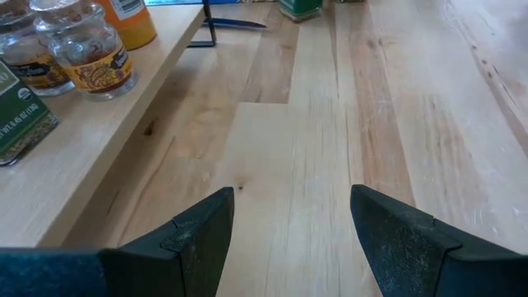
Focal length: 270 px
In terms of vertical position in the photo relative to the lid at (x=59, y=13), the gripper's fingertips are further down.
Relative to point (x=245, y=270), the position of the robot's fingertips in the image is higher.
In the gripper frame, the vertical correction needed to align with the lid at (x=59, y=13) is 7.7cm up.
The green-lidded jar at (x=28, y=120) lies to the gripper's left.
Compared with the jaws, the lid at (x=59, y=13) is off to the left.
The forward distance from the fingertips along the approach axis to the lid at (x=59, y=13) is 6.6cm.
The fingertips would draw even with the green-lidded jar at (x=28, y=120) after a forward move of 5.3cm.
